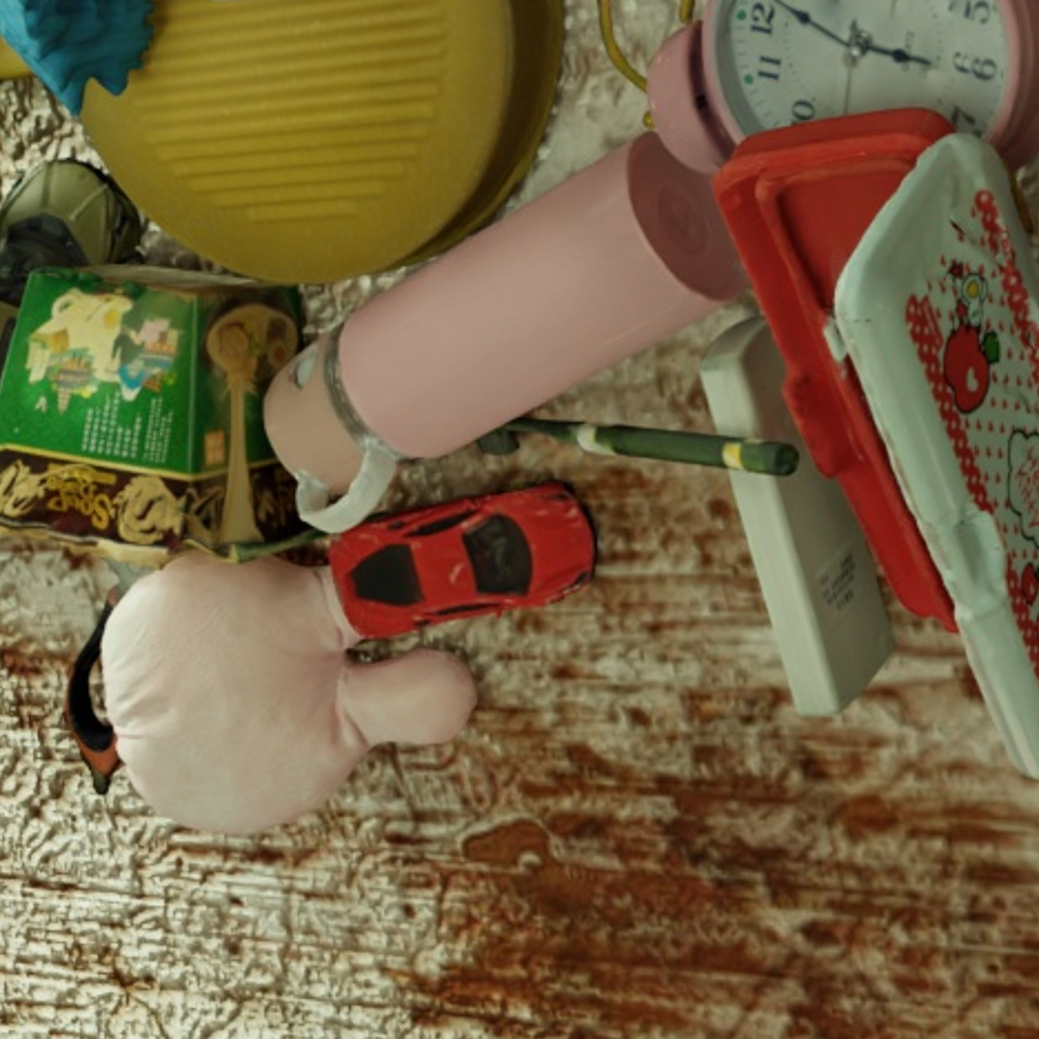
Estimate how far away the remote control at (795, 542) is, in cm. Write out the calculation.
Opposite edges: (742, 320), (851, 701)
Actual size across the view ≈ 13.7 cm
Size in the image = √((851 - 742)² + (701 - 320)²) = 396 px
Focal length ≈ 2040 px
Depth = focal length × actual size / size in the image = 2040 × 13.7 / 396 = 70.6 cm
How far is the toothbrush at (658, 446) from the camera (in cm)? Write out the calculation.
Opposite edges: (482, 436), (800, 460)
Actual size across the view ≈ 11.2 cm
Size in the image = √((800 - 482)² + (460 - 436)²) = 319 px
Depth = focal length × actual size / size in the image = 2040 × 11.2 / 319 = 71.6 cm
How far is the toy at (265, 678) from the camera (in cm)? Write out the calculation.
Opposite edges: (101, 690), (476, 690)
Actual size across the view ≈ 15.6 cm
Size in the image = 476 - 101 = 375 px
Depth = focal length × actual size / size in the image = 2040 × 15.6 / 375 = 84.9 cm
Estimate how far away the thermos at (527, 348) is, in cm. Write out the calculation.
Opposite edges: (279, 455), (716, 201)
Actual size across the view ≈ 18.2 cm
Size in the image = √((716 - 279)² + (455 - 201)²) = 505 px
Depth = focal length × actual size / size in the image = 2040 × 18.2 / 505 = 73.5 cm
